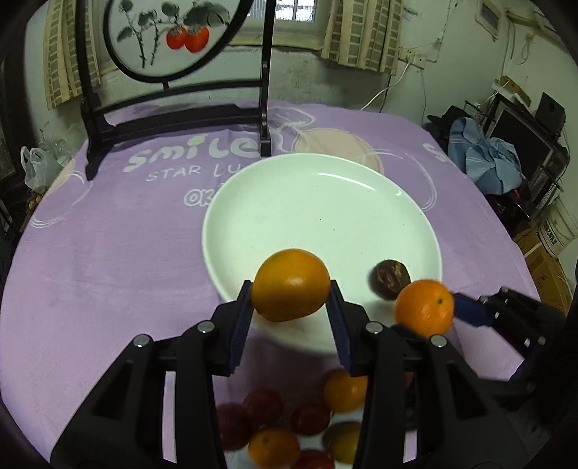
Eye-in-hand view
est. distance the smooth orange fruit at column 291, row 285 to the spot at column 297, row 50: 100.4 cm
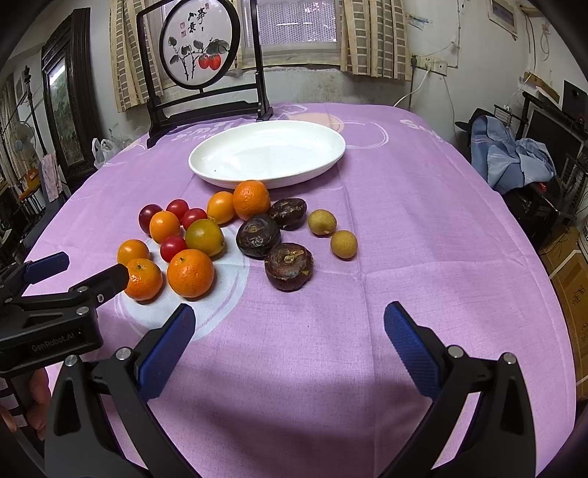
est. distance the spot at column 372, row 188 to the spot at column 296, row 191: 10.3 cm
